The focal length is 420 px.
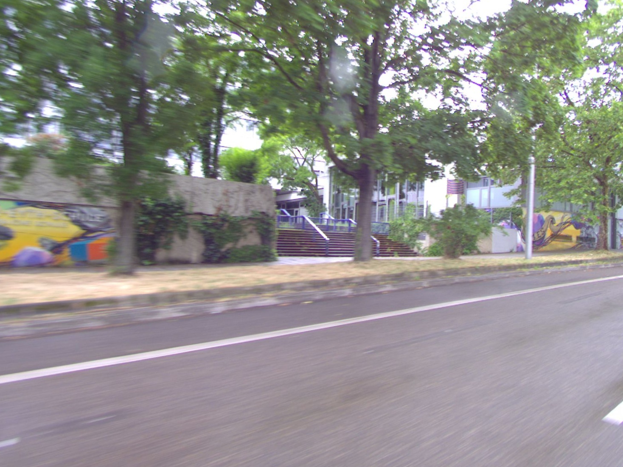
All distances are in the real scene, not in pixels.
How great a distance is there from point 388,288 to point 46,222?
12.5 metres

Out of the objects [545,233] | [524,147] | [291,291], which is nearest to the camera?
[291,291]

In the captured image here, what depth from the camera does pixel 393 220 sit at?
1150 inches

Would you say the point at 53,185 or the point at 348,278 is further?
the point at 53,185

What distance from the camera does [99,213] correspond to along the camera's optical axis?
16107mm

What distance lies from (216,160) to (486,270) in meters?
13.0

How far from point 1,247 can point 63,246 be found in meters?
1.78

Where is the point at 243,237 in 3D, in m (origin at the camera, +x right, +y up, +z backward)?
(-2.99, -0.16, -18.85)

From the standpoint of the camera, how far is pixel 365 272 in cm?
1116

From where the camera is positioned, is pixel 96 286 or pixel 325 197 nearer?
pixel 96 286

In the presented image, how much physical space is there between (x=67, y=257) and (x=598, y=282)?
17753mm

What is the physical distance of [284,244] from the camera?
76.8ft

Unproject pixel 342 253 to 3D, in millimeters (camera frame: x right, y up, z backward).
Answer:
(1784, -1063, -24088)

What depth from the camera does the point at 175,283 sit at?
27.7 ft

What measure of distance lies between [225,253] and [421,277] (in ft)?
30.9

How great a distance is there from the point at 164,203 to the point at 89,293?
34.1 ft

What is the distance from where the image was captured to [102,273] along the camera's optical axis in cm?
1018

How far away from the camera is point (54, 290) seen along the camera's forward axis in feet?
24.1

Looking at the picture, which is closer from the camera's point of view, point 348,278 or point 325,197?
point 348,278

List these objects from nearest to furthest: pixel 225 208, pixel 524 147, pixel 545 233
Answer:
pixel 524 147, pixel 225 208, pixel 545 233

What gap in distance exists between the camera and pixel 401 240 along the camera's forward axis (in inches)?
1107

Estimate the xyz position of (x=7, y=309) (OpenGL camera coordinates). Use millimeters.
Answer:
(-4341, -1048, -6226)

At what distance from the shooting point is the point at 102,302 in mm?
6975
